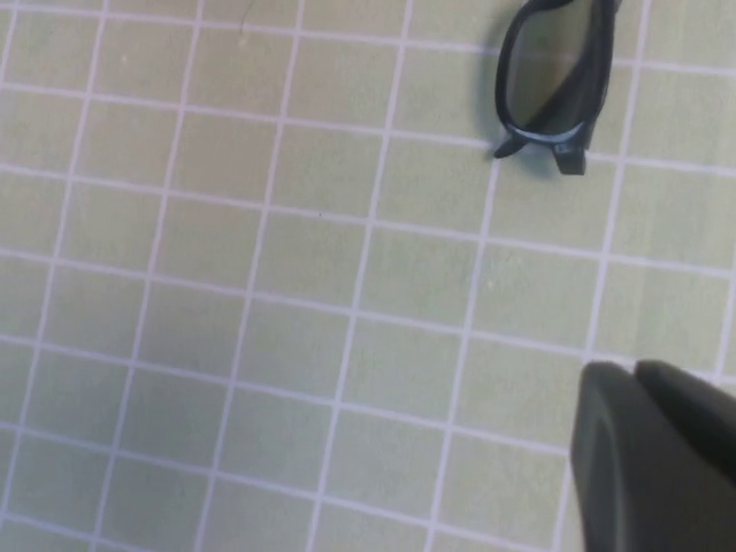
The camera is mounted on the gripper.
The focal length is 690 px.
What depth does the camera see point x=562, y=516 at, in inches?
10.8
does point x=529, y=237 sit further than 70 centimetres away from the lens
nope
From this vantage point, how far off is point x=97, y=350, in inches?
12.4
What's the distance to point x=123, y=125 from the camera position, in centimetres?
32.1
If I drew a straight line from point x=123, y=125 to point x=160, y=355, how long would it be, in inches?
4.2
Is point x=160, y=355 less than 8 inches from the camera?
nope
